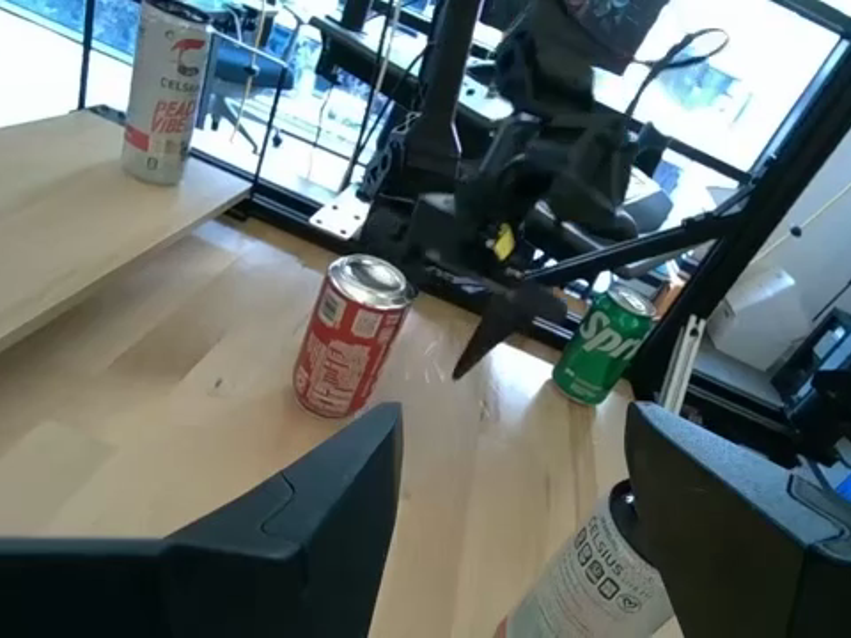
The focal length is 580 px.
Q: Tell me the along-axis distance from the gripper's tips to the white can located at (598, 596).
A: Around 10.3 cm
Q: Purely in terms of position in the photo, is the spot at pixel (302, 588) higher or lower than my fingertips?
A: Lower
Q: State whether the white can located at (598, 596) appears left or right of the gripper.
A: Right
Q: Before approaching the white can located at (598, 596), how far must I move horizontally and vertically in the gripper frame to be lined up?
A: Right 5.2 cm, down 14.6 cm
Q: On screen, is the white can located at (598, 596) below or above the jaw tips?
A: Below
